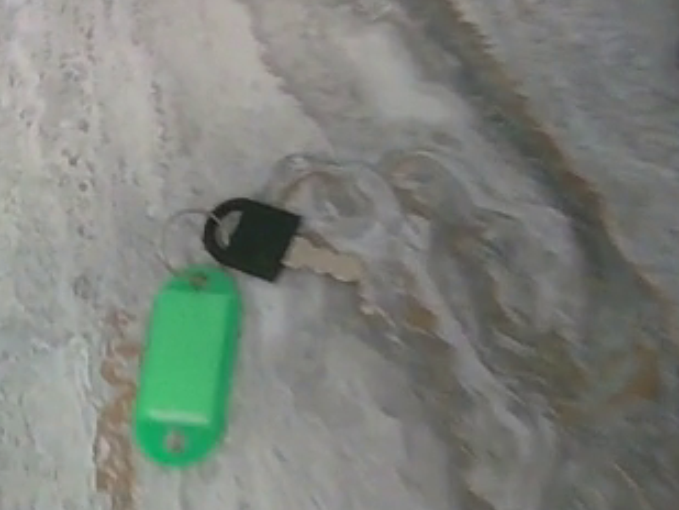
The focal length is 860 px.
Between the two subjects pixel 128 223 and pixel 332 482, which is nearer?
pixel 332 482

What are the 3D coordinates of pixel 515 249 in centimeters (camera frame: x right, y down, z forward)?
(4.0, -0.1, 20.3)

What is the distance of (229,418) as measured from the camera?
19.9 centimetres

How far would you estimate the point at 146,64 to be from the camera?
0.761ft

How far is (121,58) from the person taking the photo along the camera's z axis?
234 mm

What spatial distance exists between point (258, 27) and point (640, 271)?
0.375ft

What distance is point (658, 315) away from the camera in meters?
0.194

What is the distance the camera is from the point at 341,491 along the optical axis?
0.190m

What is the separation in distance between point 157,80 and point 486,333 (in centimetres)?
10.9

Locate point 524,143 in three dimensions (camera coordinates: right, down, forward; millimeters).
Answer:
(44, -26, 211)

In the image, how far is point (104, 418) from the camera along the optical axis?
0.202 meters

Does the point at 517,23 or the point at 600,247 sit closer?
the point at 600,247

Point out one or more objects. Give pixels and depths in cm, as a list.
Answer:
- green-tagged key (185, 370): 20.1 cm

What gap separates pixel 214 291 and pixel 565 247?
3.26 inches

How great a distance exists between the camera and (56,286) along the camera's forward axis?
0.215m

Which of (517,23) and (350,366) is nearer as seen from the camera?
(350,366)

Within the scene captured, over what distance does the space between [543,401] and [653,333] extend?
2.8cm

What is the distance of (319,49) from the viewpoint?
0.227 meters
